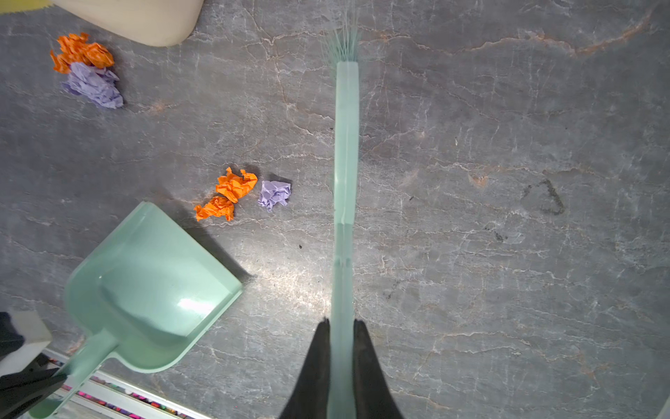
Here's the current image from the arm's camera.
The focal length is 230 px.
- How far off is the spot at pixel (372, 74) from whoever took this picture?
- 0.260 m.
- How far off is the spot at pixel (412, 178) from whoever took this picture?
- 0.269 m.
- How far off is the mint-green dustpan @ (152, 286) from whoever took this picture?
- 0.292 m.
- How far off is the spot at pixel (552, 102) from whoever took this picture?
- 0.252 m.
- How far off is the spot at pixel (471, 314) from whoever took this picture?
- 0.282 m.
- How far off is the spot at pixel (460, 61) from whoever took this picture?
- 0.253 m.
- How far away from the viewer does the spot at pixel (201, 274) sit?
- 0.293 m.
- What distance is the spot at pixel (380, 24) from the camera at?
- 0.254 m.
